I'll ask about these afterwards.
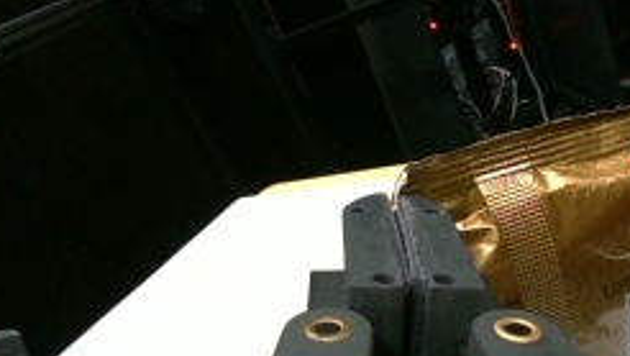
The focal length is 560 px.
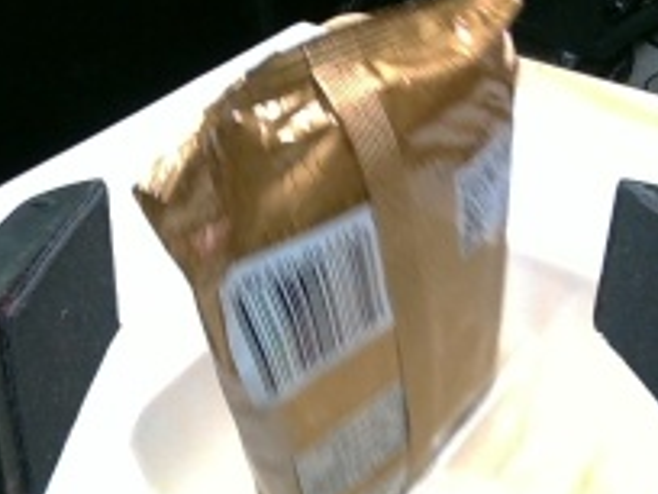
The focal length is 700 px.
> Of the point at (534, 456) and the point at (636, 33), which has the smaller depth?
The point at (534, 456) is closer to the camera.
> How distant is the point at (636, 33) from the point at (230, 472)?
Estimated: 66.3 inches.
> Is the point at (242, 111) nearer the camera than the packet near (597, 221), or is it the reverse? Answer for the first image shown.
The nearer one is the packet near (597, 221).
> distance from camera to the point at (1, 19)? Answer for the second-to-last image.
50.1 inches from the camera.
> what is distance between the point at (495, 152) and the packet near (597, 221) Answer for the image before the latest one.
The distance is about 1.1 inches.
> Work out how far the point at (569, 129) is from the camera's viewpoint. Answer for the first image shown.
5.1 inches from the camera.
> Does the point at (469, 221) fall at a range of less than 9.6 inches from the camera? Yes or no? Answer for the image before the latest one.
yes
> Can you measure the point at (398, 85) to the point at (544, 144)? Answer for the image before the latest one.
Best guess: 63.4 inches.
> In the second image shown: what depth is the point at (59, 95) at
Somewhere near 46.1 inches.
